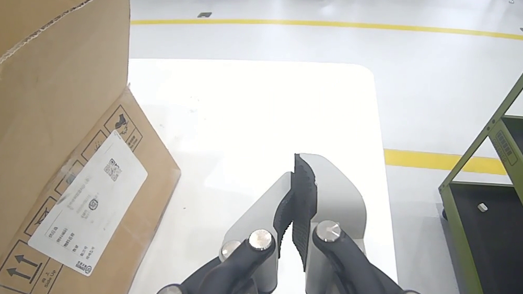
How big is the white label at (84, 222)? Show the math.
Physical size ≈ 12.7 cm
Edges: (57, 260), (134, 154)
Size in the image = √((134 - 57)² + (260 - 154)²) = 131 px
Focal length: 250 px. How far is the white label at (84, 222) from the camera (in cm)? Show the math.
Depth = focal length × physical size / size in the image = 250 × 12.7 / 131 = 24.2 cm
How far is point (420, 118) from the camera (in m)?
1.376
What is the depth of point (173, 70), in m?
0.569
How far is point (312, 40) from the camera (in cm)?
185.3
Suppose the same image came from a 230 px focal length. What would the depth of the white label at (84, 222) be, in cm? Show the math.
Depth = focal length × physical size / size in the image = 230 × 12.7 / 131 = 22.3 cm
